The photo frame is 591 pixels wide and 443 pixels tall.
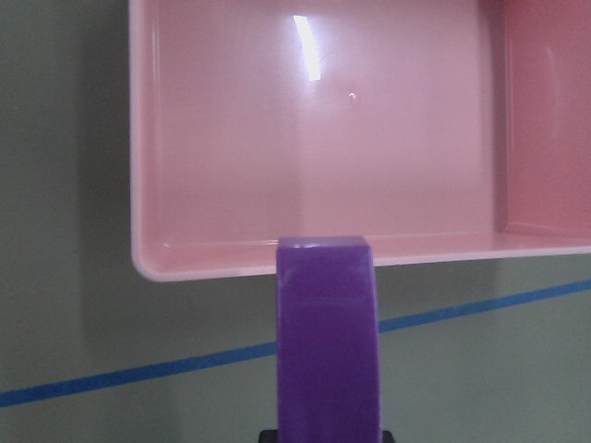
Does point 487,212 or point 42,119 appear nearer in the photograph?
point 42,119

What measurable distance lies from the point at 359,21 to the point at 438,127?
0.360 ft

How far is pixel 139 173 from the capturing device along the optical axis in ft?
0.688

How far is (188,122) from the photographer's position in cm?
31.3

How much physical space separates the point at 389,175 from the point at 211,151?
146mm

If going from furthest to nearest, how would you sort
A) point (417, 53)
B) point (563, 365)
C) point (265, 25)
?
point (563, 365) → point (417, 53) → point (265, 25)

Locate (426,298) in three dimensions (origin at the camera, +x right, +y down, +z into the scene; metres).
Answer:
(0.112, 0.064, 0.370)

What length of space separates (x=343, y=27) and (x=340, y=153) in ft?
0.331

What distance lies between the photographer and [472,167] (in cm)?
38.0

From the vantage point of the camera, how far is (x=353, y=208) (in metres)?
0.349

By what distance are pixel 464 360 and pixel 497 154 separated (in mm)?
187

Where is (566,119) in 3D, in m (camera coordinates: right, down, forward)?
(0.213, -0.082, 0.336)

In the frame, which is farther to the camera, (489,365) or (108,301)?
(489,365)

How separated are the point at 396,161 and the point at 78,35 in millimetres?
254

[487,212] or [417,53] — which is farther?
[487,212]

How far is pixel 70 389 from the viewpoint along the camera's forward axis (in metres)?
0.295

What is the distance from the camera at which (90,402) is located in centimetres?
29.8

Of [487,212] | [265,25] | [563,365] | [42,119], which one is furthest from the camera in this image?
[563,365]

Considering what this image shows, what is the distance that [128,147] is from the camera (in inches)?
11.95

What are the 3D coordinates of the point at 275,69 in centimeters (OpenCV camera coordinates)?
(-1.6, -11.8, 32.9)

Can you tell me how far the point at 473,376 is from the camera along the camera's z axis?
38.4cm

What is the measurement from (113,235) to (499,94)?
1.136ft

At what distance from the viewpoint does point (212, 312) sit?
32.1 centimetres
